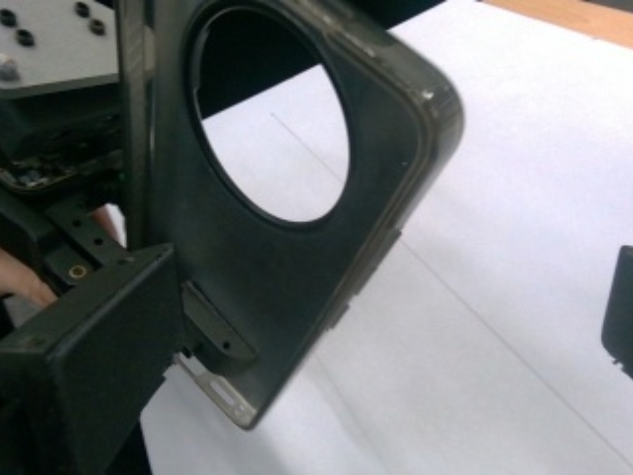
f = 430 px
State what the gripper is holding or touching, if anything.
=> A dark phone case.
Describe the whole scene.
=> A dark, see-through-edged phone case with a large round opening is tilted in front of black gripper parts. Behind it is a white surface with faint lines, with a strip of wood at the top right. Part of a hand shows at the left edge, and another dark object is partly visible at the right.
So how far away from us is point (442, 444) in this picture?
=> 210 mm
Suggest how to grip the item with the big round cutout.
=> Pinch it gently by its edge.
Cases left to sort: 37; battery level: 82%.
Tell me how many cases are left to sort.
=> 37 cases
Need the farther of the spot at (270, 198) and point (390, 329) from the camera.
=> The spot at (270, 198)
